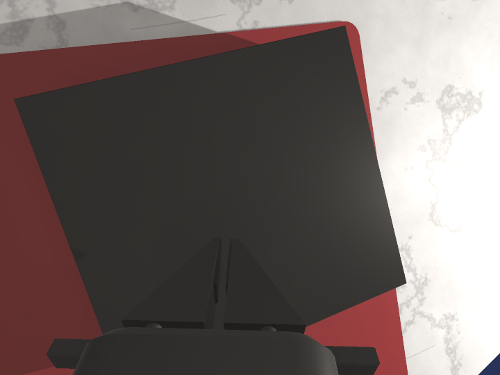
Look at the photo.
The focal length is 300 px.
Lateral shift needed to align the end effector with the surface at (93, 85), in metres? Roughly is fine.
Close to 0.07 m to the left.
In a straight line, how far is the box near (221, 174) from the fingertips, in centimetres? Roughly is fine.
approx 5 cm
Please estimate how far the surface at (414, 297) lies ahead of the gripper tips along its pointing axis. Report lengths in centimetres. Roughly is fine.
Approx. 7 cm.
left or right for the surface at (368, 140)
I'm going with right.
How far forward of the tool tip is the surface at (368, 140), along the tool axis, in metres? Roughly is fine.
About 0.07 m, forward only.
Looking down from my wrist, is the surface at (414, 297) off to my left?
No.
